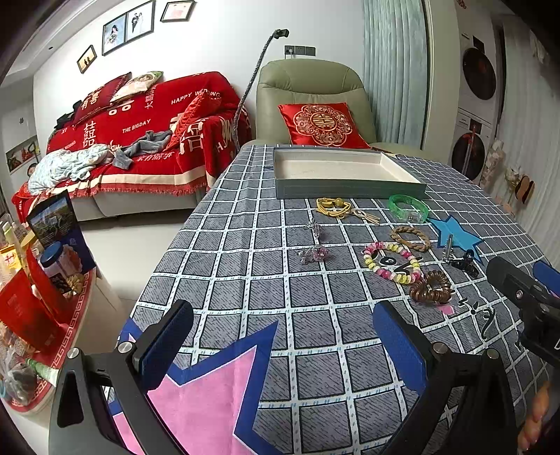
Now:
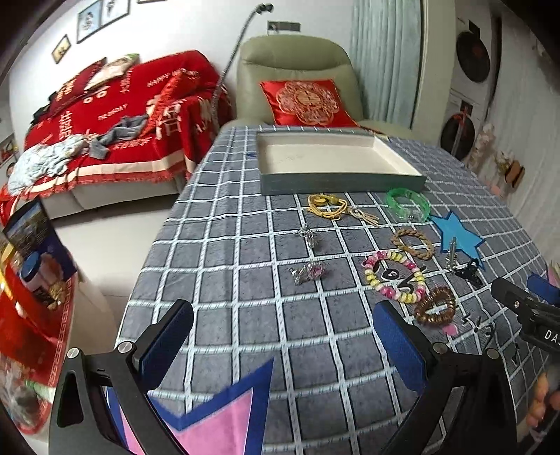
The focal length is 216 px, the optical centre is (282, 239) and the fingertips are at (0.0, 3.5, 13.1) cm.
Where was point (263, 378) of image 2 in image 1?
[266, 338]
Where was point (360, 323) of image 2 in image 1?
[358, 297]
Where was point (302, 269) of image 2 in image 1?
[308, 252]
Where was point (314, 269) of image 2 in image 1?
[318, 253]
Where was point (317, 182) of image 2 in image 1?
[326, 188]
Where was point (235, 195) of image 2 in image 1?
[253, 198]
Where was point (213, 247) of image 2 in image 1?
[232, 236]
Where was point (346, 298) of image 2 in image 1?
[346, 277]
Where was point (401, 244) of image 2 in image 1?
[399, 238]
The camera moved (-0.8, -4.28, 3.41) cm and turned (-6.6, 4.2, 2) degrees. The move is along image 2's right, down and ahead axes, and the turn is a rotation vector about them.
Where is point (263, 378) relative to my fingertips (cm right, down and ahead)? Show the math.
Same point in image 1: (266, 338)
Lens distortion: too large to triangulate
Depth by eye ≈ 13.8 cm
Right of the camera ≈ -1.4 cm
Down from the camera ≈ 10.4 cm
Offset = (right, down, depth) − fingertips = (-1.4, 10.4, 13.8) − (0.0, 3.5, 13.1) = (-1.4, 6.9, 0.7) cm
Would the fingertips close on that exact spot? no
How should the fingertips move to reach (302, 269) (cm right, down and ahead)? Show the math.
Same point in image 1: (308, 252)
Lens distortion: small
With the camera's turn undone = (308, 252) rotated by (6.6, -4.2, -2) degrees = (292, 226)
Parallax in y = 226 − 269 = -43 px
Pixels from centre = 226 − 239 = -13 px
Depth = (focal length × move down − pixels from centre × move ahead) ÷ parallax = (216 × (-4.28) − (-13) × 3.41) ÷ (-43) = (-924.48 − (-44.33)) ÷ (-43) = -880.15 ÷ (-43) = 20.5 cm
Right of the camera = (x − centre x) × depth ÷ focal length = (302 − 282) × 20.5 ÷ 216 = 1.9 cm
Down from the camera = (y − centre y) × depth ÷ focal length = (269 − 239) × 20.5 ÷ 216 = 2.8 cm
Offset = (right, down, depth) − fingertips = (1.9, 2.8, 20.5) − (0.0, 3.5, 13.1) = (1.9, -0.7, 7.4) cm
Would the fingertips close on that exact spot? no
